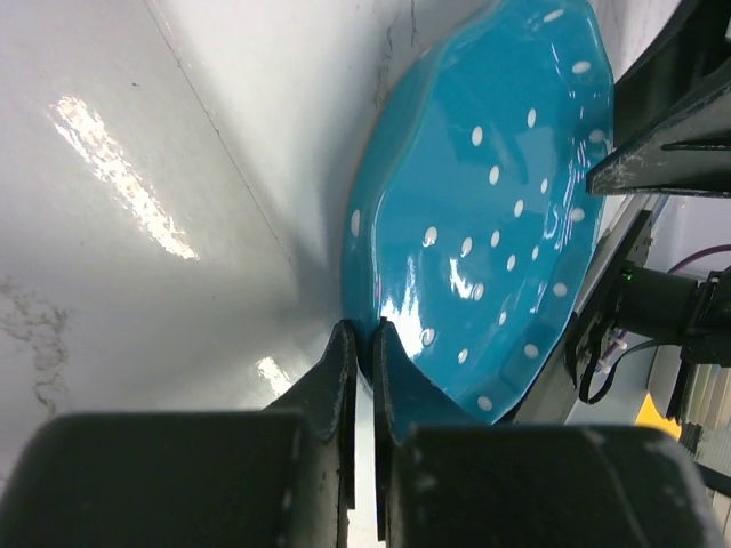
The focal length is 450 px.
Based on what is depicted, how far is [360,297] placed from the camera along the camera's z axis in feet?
0.46

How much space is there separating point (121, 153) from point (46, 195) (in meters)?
0.02

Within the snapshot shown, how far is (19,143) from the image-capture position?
0.08 m

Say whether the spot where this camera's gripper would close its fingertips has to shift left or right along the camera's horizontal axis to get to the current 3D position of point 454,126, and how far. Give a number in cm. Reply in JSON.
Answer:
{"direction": "right", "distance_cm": 3.2}

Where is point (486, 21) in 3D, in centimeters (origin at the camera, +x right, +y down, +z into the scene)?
(4.0, -9.0, 15.7)

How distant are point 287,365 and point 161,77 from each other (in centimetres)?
9.0

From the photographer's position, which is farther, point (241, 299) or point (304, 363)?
point (304, 363)

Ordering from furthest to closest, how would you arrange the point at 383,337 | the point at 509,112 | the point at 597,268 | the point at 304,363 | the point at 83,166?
the point at 597,268 → the point at 509,112 → the point at 304,363 → the point at 383,337 → the point at 83,166

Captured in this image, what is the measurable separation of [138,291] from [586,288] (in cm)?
37.0

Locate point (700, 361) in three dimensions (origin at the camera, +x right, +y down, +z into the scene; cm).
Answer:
(27.8, 7.2, 37.4)

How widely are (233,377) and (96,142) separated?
7.2 cm

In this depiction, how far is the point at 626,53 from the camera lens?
313 millimetres

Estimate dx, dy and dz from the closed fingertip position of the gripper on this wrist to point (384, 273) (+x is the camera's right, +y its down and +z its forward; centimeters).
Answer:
(0.6, -1.9, 0.9)

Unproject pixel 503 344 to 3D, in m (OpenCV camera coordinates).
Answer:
(0.070, 0.036, 0.237)

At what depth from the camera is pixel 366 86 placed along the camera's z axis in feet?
0.47

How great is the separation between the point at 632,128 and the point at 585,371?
0.816 ft

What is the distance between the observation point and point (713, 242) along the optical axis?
0.65 m

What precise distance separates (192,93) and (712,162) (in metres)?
0.23

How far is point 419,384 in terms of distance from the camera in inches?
3.59

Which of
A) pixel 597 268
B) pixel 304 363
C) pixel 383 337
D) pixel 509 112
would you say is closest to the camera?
pixel 383 337

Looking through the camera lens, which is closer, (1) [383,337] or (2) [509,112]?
(1) [383,337]

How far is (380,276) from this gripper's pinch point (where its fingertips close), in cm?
2.0

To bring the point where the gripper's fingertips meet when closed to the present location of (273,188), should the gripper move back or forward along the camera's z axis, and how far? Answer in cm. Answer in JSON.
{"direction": "back", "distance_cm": 2.3}

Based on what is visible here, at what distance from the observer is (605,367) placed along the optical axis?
45.3 centimetres

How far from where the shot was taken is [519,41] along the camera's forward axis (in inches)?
6.85

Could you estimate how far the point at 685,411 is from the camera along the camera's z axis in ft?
1.93
